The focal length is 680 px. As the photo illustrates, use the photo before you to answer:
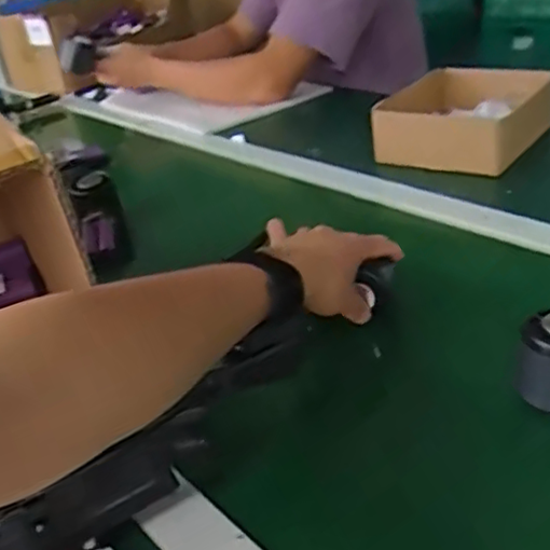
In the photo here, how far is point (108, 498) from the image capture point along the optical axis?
414 millimetres

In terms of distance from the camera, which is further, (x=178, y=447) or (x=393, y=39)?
(x=393, y=39)

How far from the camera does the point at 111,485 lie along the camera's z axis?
16.30 inches

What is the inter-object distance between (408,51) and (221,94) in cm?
42.6

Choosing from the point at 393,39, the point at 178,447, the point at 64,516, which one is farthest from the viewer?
the point at 393,39

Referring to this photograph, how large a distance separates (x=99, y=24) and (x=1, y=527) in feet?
5.052

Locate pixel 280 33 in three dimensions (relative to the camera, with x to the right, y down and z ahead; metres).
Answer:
(0.011, -0.429, 1.213)

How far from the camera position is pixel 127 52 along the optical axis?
130.6cm

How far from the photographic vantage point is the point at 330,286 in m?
0.486

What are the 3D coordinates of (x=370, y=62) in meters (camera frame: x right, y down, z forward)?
(0.183, -0.408, 1.300)

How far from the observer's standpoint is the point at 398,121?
86.5 cm

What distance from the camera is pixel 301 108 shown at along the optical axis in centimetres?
121.5

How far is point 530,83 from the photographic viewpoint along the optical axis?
929mm

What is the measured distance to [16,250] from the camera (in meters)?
0.657

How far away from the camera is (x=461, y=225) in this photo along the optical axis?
74.5 centimetres

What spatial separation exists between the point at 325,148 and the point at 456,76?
14.46 inches

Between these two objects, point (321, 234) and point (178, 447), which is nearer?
point (178, 447)

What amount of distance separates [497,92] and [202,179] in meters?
0.430

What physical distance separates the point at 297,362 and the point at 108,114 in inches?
37.57

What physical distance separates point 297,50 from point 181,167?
36.9 cm

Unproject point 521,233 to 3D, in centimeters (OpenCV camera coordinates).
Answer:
(25.7, -4.3, 70.0)

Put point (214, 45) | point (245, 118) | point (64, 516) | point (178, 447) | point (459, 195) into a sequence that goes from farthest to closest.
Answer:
point (214, 45)
point (245, 118)
point (459, 195)
point (178, 447)
point (64, 516)

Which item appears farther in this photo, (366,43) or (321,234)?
(366,43)
